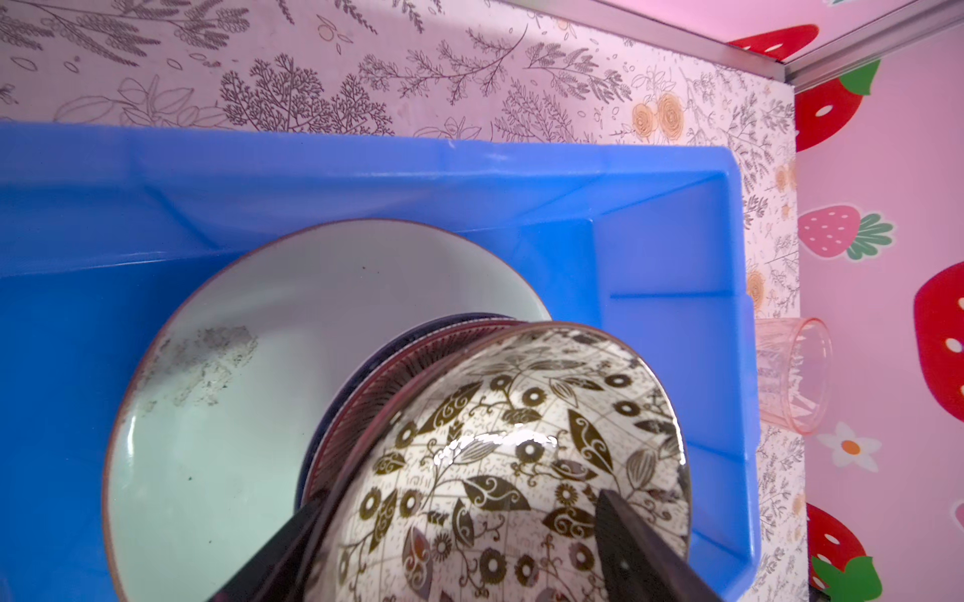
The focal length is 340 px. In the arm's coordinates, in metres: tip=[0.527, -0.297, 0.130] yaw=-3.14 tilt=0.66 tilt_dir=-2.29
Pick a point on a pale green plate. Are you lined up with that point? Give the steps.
Pale green plate: at (235, 417)
Going straight down, the gripper lands at: (373, 411)
Gap right in the image ~ -0.063 m
Gap up in the image ~ 0.014 m
Image right, in the arm's axes = (cos(yaw), sin(yaw)) = (cos(-3.14), sin(-3.14)) = (-1.000, -0.002)
Image up, in the arm's axes = (-sin(yaw), cos(yaw)) = (0.002, -1.000)
Move = gap right * image right + gap up * image up = -0.063 * (-1.000, -0.002) + 0.014 * (0.002, -1.000) = (0.063, -0.014) m
Goal = tip + move = (0.527, -0.297) + (0.063, -0.014) = (0.590, -0.311) m
Distance to move = sqrt(0.063**2 + (-0.014)**2) = 0.065 m
Lined up (within 0.02 m)? 0.065 >= 0.02, so no
